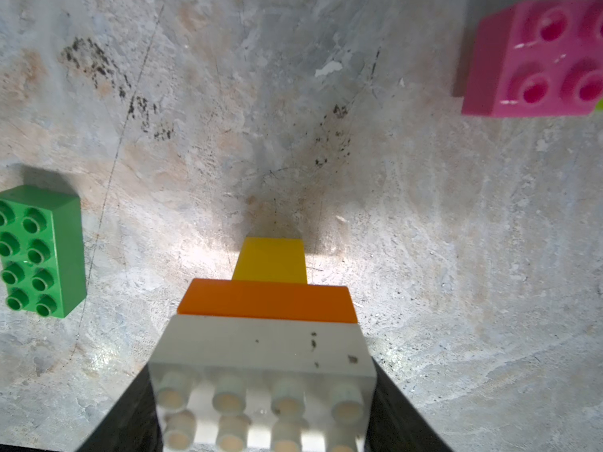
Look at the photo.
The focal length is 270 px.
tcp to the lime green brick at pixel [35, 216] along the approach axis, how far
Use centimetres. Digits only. 5
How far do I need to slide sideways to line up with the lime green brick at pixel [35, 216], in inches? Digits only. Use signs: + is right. -4
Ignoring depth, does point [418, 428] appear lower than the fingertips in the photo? yes
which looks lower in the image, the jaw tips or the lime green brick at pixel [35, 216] the jaw tips
